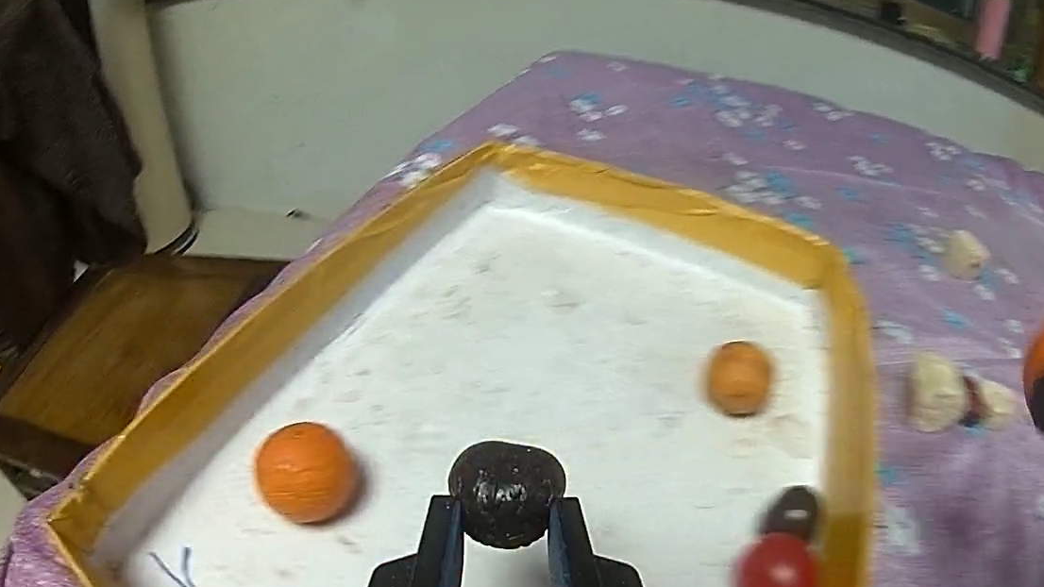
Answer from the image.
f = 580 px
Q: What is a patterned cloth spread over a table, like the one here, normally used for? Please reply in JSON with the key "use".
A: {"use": "covering and protecting the table's surface, and decorating it"}
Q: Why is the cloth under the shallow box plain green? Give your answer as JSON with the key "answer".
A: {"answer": "The cloth isn't plain green; it is purple with white and blue flower-like patterns."}
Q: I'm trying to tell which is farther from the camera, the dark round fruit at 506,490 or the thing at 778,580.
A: the thing at 778,580
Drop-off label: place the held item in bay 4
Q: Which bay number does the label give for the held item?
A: The label says bay 4.
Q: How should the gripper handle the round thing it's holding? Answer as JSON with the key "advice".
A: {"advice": "Keep a gentle, even grip on both sides so it doesn't slip or get squashed, and lower it before letting go."}
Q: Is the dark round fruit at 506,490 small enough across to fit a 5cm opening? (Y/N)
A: Y
